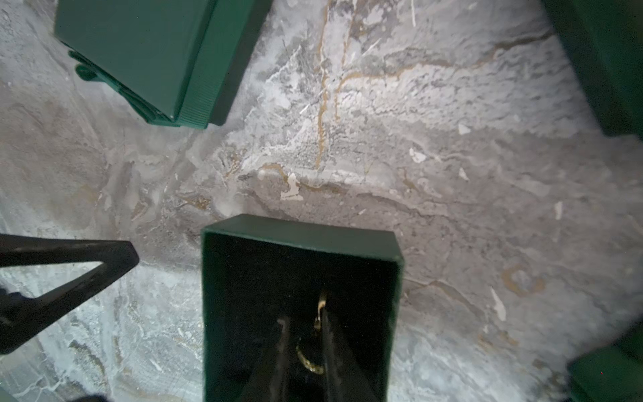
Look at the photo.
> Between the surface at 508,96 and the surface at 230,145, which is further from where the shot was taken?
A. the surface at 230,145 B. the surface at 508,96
A
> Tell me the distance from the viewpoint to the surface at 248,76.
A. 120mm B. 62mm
A
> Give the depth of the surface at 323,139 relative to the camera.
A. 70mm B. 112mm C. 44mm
B
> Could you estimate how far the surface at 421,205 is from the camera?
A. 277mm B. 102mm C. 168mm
B
